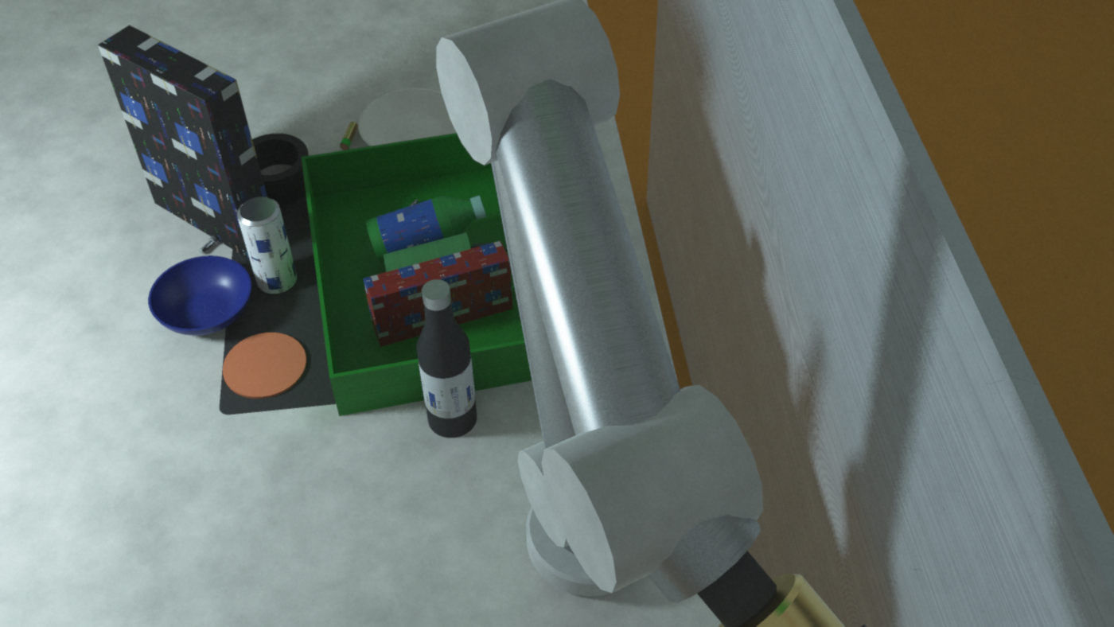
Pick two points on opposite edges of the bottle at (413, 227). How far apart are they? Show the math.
Physical size ~ 15.2 cm
Opposite edges: (372, 242), (482, 205)
Apparent size = sqrt((482 - 372)**2 + (242 - 205)**2) = 116 px
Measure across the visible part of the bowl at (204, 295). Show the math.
Physical size ~ 12.7 cm
Opposite edges: (149, 295), (249, 295)
Apparent size = 249 - 149 = 100 px
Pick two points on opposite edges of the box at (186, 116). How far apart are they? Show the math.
Physical size ~ 29.6 cm
Opposite edges: (159, 41), (234, 250)
Apparent size = sqrt((234 - 159)**2 + (250 - 41)**2) = 222 px
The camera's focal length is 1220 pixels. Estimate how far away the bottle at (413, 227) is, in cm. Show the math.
Depth = focal length * physical size / apparent size = 1220 * 15.2 / 116 = 159.9 cm
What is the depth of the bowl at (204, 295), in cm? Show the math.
Depth = focal length * physical size / apparent size = 1220 * 12.7 / 100 = 154.9 cm
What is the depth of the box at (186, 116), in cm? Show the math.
Depth = focal length * physical size / apparent size = 1220 * 29.6 / 222 = 162.7 cm
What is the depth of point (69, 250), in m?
1.676
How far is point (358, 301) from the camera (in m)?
1.601
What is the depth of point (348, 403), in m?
1.468
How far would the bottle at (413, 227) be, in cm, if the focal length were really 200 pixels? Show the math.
Depth = focal length * physical size / apparent size = 200 * 15.2 / 116 = 26.2 cm
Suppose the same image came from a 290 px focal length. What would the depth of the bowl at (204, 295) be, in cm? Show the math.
Depth = focal length * physical size / apparent size = 290 * 12.7 / 100 = 36.8 cm
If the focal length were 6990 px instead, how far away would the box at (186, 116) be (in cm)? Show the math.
Depth = focal length * physical size / apparent size = 6990 * 29.6 / 222 = 932.0 cm
